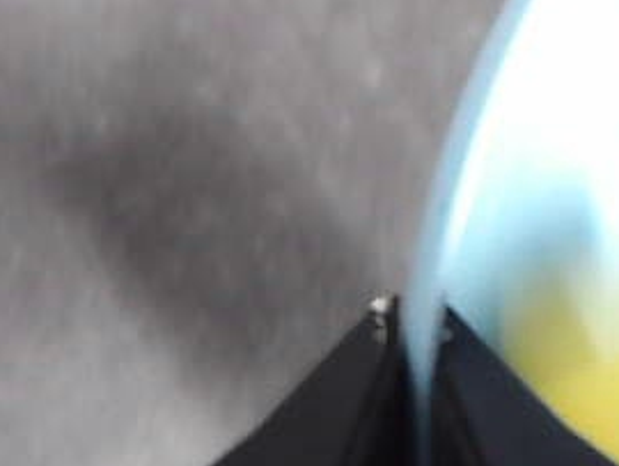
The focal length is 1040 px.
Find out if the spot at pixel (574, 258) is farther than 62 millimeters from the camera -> yes
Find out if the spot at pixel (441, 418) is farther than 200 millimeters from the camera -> no
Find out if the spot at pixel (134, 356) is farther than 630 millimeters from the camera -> no
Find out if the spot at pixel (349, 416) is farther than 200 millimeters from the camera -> no
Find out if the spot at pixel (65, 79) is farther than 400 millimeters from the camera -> no
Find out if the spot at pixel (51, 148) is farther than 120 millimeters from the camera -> yes
